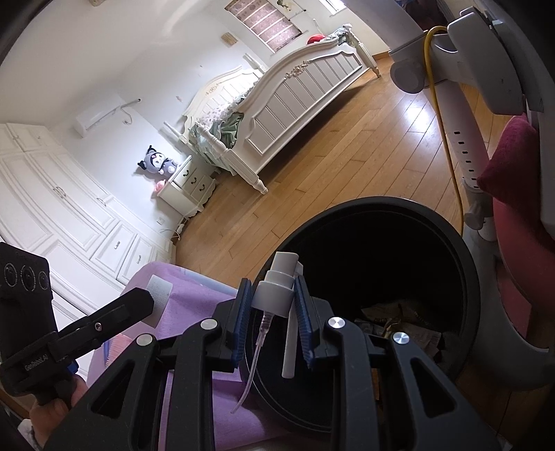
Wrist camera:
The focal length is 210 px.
**Question:** Depth estimate for the point at (x=300, y=120), please. Use cm. Answer in JSON.
**Answer:** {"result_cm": 153}

**Question:** please estimate depth for the point at (x=188, y=56)
Use cm. Answer in JSON.
**Answer:** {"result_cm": 244}

**Question:** Camera distance of the point at (x=141, y=317) (cm)? Answer in JSON.
**Answer:** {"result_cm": 10}

**Question:** How far does the point at (x=243, y=190) lie from the point of view of this shot (cm)? Answer in JSON.
**Answer:** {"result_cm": 201}

**Question:** I'd like to know the distance between the point at (x=158, y=246) and the point at (x=188, y=56). Use cm. Answer in JSON.
**Answer:** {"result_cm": 308}

**Question:** Which is nearer in depth, the point at (x=184, y=70) or the point at (x=239, y=121)? Answer in JSON.
**Answer:** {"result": "point at (x=239, y=121)"}

**Question:** Calculate the distance from the point at (x=243, y=190) to the point at (x=239, y=121). Use cm. Answer in JSON.
**Answer:** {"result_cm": 76}

